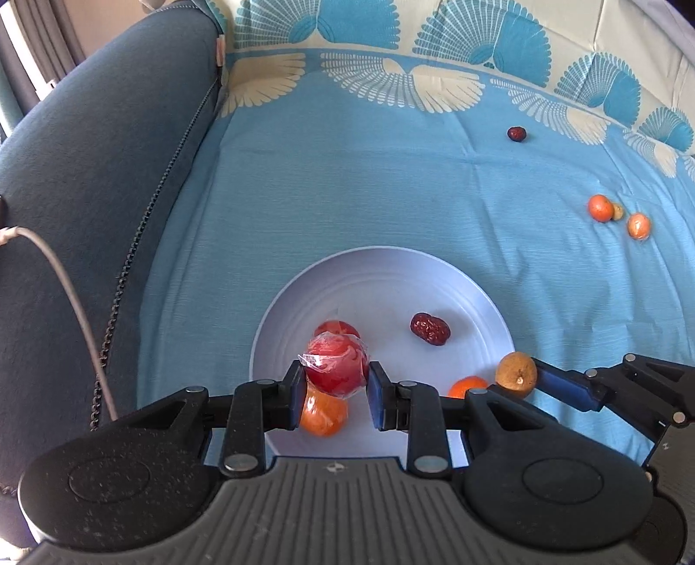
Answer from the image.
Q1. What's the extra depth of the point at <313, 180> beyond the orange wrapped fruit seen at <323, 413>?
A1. 127 mm

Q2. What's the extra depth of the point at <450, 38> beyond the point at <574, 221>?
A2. 76 mm

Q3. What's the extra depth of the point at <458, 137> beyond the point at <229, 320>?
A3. 122 mm

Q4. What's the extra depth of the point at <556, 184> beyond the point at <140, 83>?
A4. 103 mm

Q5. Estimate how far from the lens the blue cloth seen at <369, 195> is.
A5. 319 mm

